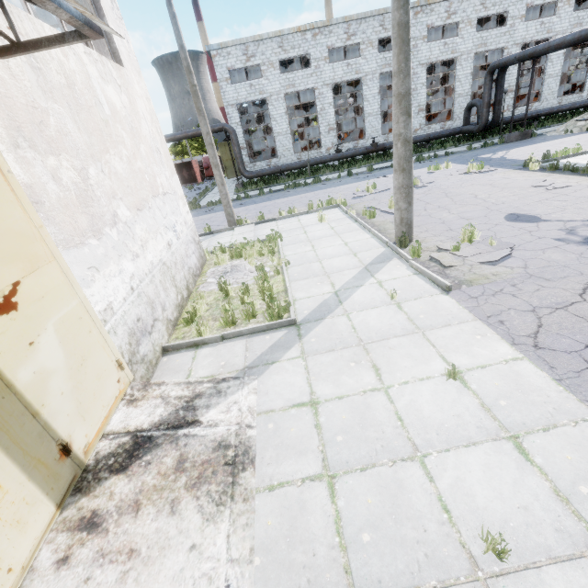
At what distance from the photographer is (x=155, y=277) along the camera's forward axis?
6.18m

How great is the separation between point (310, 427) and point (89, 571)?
7.91ft

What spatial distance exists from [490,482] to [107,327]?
16.4 ft

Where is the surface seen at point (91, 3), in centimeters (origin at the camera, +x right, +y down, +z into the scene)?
(-436, -625, 632)

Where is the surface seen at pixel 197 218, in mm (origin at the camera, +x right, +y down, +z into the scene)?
(-6017, -4705, 18250)

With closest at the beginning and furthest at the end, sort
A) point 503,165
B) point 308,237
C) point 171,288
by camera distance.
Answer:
1. point 171,288
2. point 308,237
3. point 503,165

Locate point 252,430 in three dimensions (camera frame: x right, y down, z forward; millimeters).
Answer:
(-545, 1779, 3834)

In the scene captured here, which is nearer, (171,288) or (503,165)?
(171,288)

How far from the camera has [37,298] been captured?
126 inches

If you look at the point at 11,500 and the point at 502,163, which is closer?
the point at 11,500

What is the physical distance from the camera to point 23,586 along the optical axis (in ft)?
8.02

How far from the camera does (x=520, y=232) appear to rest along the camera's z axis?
7.60 metres

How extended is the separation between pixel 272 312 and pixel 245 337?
2.38 ft

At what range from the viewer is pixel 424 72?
90.2ft

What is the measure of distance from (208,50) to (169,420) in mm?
31390

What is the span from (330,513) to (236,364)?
2771mm

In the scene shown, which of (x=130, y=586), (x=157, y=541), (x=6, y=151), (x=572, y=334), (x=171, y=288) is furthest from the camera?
(x=171, y=288)

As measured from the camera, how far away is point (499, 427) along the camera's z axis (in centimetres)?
327

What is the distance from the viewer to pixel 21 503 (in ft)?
8.52

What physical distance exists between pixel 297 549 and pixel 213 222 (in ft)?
50.6

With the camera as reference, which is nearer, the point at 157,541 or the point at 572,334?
the point at 157,541

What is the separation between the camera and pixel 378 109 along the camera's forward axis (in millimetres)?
28500

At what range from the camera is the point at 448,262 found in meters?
6.86
